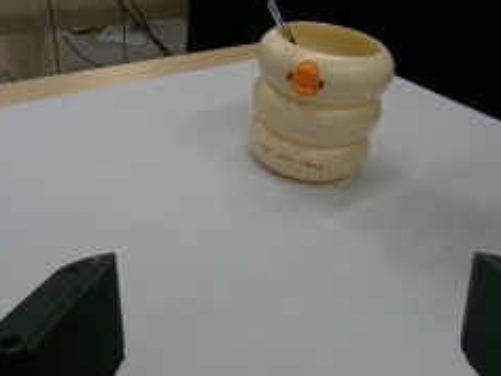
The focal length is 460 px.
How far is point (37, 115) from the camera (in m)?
0.395
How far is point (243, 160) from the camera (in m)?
0.385
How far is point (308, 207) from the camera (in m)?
0.346
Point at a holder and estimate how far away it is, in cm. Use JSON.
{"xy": [317, 103], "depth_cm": 32.1}
